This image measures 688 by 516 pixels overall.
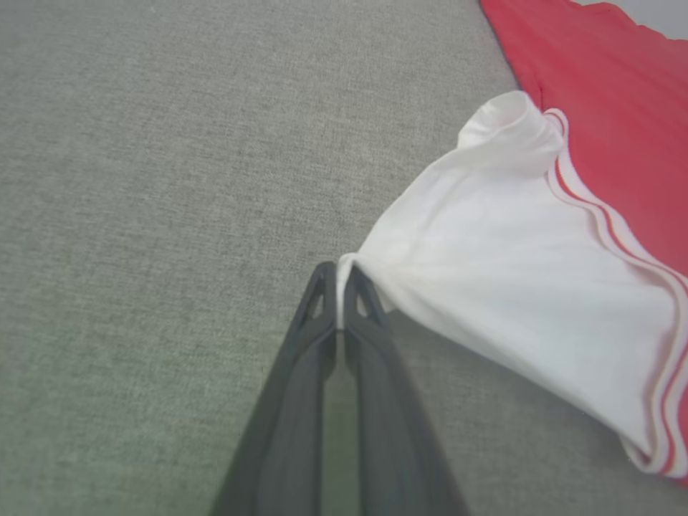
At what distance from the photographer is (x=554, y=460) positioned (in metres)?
0.113

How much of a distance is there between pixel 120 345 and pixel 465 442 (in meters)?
0.114

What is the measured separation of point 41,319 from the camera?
11.0cm

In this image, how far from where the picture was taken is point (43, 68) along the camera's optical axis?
16.1 centimetres

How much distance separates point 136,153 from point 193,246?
0.169ft

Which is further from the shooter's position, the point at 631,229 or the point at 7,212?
the point at 631,229

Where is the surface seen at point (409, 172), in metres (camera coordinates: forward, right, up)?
(0.154, 0.029, 0.038)

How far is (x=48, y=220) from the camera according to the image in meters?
0.124

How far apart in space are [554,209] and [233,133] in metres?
0.147

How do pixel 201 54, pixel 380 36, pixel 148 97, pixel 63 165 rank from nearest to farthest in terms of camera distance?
1. pixel 63 165
2. pixel 148 97
3. pixel 201 54
4. pixel 380 36

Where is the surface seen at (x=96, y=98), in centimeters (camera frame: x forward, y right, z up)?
(15.4, -11.2, 7.2)

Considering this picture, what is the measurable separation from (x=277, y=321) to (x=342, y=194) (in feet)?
0.190

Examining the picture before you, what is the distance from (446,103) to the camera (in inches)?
7.16

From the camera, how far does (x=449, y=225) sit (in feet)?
0.455

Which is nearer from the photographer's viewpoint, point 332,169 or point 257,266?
point 257,266

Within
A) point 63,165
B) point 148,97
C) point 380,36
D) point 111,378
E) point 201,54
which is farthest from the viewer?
point 380,36

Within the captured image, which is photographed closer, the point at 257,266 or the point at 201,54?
the point at 257,266

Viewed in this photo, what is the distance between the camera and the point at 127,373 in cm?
10.7

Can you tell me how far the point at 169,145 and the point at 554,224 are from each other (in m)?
0.168

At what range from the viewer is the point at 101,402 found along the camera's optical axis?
0.338 feet

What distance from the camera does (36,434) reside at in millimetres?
98

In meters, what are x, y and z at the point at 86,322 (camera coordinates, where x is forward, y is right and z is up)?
(0.112, -0.082, -0.021)

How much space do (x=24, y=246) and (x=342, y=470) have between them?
12.9 centimetres
